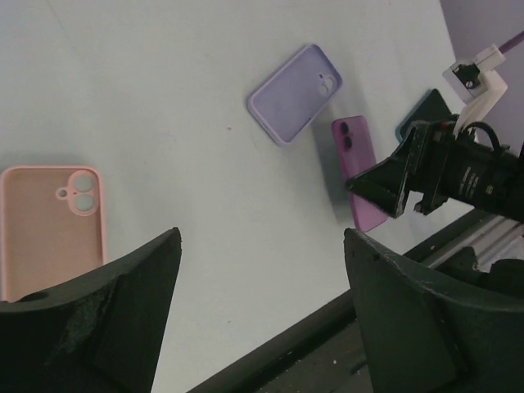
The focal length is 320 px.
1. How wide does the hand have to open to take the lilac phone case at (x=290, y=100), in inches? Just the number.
3.0
